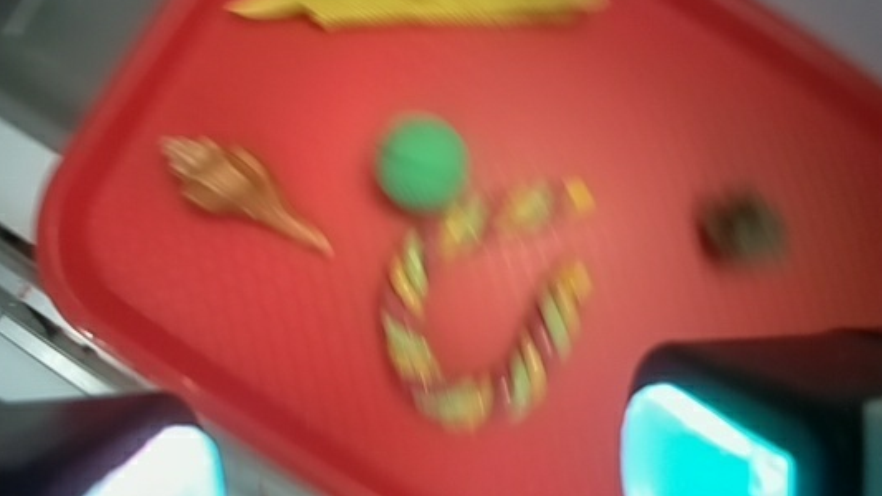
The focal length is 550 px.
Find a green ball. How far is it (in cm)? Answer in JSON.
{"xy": [424, 159], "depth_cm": 21.9}
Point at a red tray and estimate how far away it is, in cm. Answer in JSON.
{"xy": [680, 96], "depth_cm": 25.8}
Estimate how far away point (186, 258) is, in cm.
24.6
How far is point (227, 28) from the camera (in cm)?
25.9
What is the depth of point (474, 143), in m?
0.253
